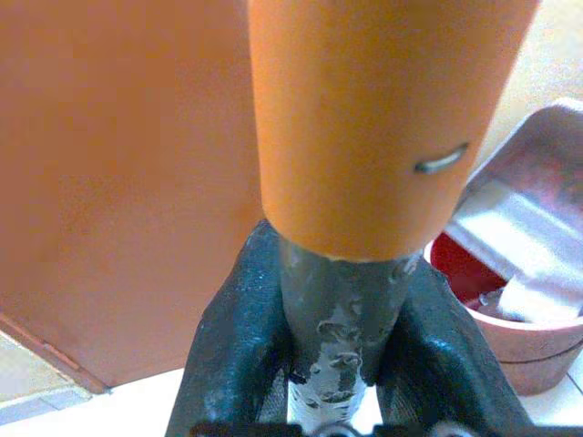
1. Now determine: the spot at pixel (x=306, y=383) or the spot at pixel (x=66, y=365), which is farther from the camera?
The spot at pixel (x=66, y=365)
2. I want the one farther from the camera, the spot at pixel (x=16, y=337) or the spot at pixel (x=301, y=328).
The spot at pixel (x=16, y=337)
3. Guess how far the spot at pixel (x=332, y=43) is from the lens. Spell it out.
Four centimetres
